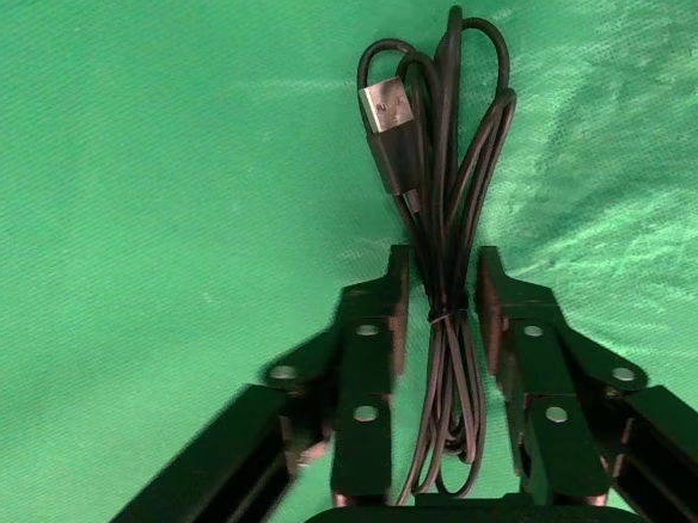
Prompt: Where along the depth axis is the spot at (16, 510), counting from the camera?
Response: 220 mm.

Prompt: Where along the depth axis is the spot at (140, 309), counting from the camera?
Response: 190 mm.

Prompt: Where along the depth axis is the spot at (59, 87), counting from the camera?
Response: 171 mm.

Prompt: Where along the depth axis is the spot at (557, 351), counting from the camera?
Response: 97 mm.

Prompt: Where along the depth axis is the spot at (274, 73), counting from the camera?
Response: 161 mm.

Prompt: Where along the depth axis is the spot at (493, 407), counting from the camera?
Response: 168 mm.

